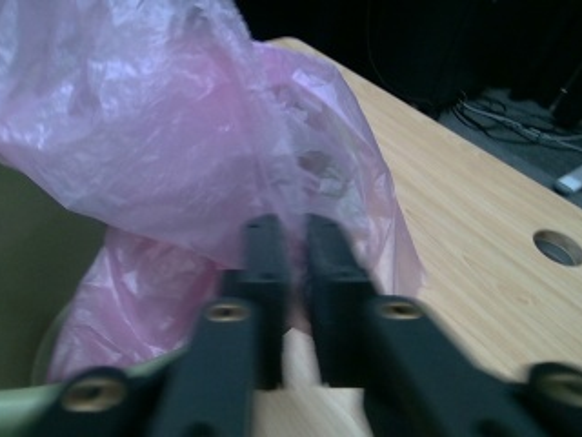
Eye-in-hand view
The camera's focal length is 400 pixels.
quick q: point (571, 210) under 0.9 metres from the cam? Yep.
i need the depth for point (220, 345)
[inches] It's roughly 2.4 inches from the lens.
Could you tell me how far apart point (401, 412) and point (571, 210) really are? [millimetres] It's about 520 millimetres.
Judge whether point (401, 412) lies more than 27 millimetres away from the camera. Yep.
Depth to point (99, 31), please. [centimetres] Around 11.7 centimetres.
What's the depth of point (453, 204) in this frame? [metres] Its depth is about 0.457 metres.
